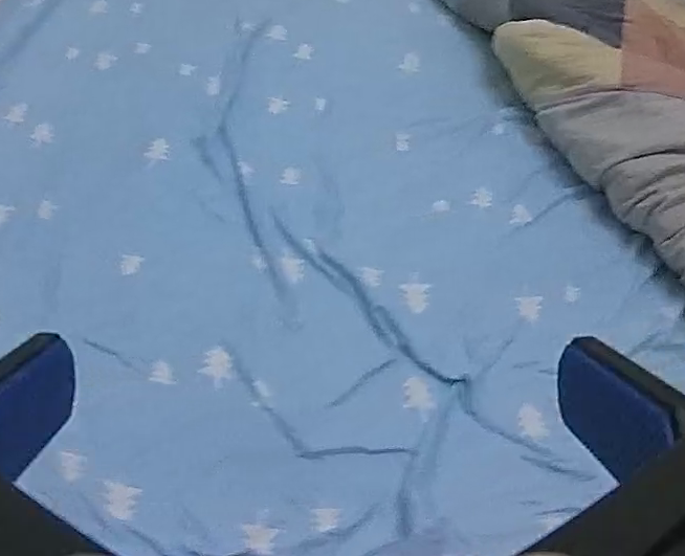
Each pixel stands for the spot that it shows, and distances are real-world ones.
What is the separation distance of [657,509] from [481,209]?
0.77 m

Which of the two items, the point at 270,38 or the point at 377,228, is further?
the point at 270,38

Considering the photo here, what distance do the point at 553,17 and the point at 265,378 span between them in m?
0.60

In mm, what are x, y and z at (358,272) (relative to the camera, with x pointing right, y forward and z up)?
(16, 746, 5)

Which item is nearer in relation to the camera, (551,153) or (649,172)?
(649,172)

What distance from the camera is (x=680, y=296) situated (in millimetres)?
767

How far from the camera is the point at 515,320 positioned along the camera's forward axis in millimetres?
731

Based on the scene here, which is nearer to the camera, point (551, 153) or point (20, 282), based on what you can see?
point (20, 282)

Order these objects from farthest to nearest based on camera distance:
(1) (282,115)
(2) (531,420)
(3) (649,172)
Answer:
(1) (282,115) → (3) (649,172) → (2) (531,420)

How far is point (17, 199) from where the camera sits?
2.486 feet

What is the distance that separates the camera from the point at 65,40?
0.94 meters

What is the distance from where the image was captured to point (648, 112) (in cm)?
79.2

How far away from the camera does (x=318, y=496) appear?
59.8cm

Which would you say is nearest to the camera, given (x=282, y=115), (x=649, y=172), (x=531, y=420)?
(x=531, y=420)

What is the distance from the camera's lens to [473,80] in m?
0.98

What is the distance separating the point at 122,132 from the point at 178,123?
0.219 feet

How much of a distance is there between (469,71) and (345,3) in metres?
0.22

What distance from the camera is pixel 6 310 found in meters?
0.67

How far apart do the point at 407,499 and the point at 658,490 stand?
1.796 feet

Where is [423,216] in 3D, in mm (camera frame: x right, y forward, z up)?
(85, 813, 64)

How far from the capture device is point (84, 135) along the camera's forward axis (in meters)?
0.83

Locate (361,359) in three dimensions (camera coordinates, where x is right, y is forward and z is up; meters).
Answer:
(0.017, 0.687, -0.072)

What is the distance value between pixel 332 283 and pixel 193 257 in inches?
5.36
